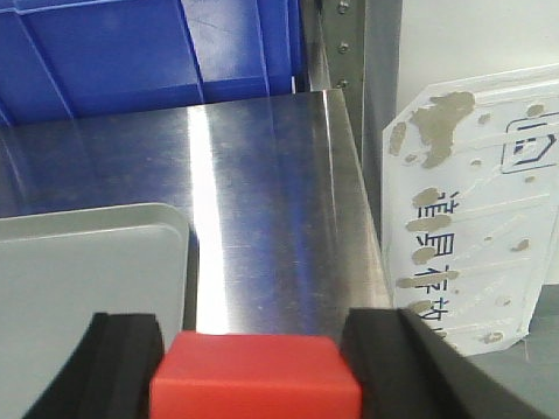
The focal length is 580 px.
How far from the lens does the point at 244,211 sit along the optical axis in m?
0.45

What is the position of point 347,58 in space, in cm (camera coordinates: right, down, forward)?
(7.9, -17.6, 67.9)

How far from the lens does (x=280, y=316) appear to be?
1.253ft

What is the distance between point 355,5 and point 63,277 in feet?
1.40

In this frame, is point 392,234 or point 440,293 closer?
point 392,234

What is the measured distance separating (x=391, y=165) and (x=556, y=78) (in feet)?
0.81

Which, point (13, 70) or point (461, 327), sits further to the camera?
point (461, 327)

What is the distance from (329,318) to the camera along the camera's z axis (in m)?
0.38

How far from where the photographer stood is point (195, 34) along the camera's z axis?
511 mm

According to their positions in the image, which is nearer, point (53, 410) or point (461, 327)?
point (53, 410)

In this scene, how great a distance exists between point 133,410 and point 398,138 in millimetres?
792

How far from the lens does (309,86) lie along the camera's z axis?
576mm

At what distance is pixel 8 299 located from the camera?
0.41m

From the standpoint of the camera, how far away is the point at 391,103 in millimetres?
809

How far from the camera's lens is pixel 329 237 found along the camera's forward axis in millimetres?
425

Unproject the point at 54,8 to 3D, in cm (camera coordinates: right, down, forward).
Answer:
(-18.1, -16.2, 45.8)

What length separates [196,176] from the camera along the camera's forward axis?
48.4cm

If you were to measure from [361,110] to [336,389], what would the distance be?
2.147 ft

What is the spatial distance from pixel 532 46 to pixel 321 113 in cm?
40.1

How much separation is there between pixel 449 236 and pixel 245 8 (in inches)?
24.55

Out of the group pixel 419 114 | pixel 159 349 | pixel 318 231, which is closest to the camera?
pixel 159 349

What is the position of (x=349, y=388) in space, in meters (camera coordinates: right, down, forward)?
(0.011, 0.028, 0.093)

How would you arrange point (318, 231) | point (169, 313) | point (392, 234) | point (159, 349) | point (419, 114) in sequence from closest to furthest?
point (159, 349)
point (169, 313)
point (318, 231)
point (419, 114)
point (392, 234)
